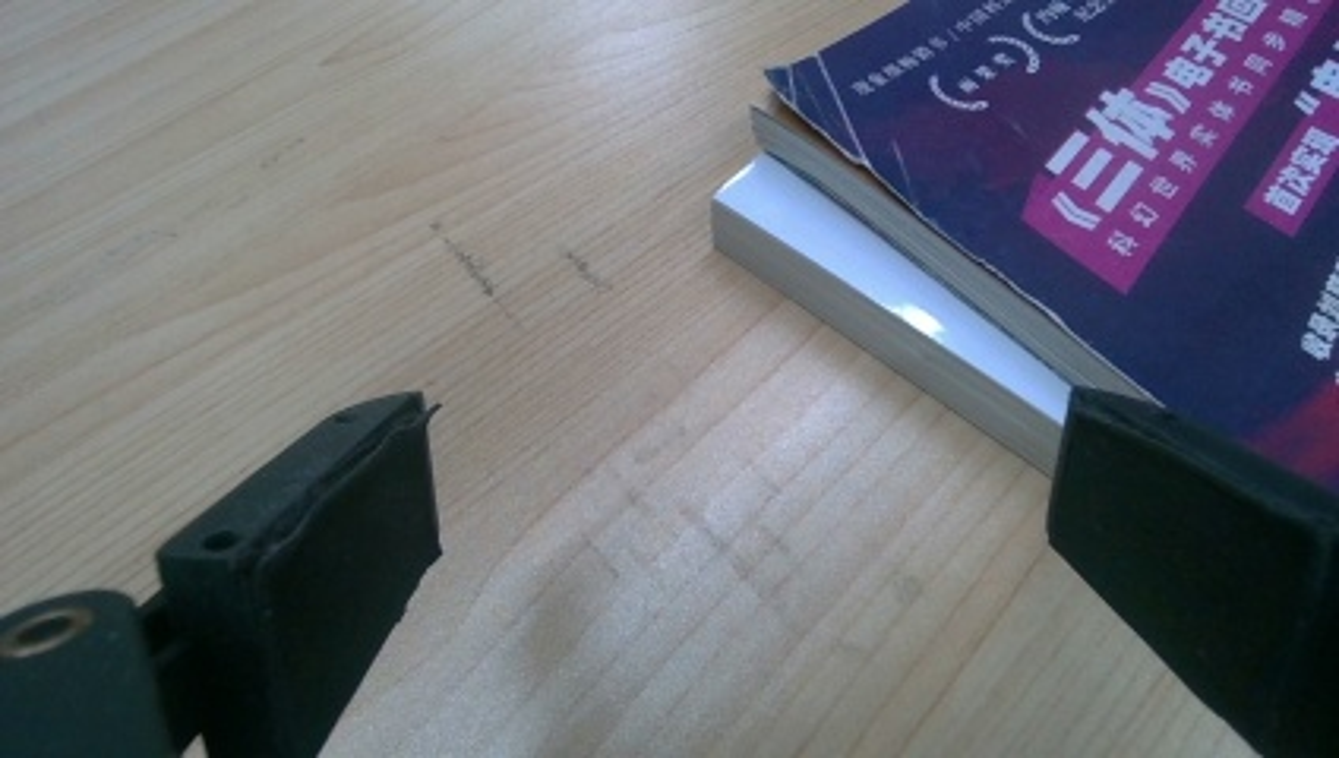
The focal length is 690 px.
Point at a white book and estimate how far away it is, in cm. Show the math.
Position in the image: (784, 228)
Edge pixels: (870, 352), (925, 275)
Span in pixels = sqrt((925 - 870)^2 + (352 - 275)^2) = 95 px
Actual span ≈ 2.0 cm
Depth = focal length * actual span / span in pixels = 690 * 2.0 / 95 = 14.5 cm
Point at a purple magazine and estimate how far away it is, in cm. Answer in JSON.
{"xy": [1100, 134], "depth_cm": 14.4}
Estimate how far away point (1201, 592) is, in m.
0.069
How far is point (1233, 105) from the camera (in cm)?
14.7
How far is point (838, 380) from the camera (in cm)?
14.9
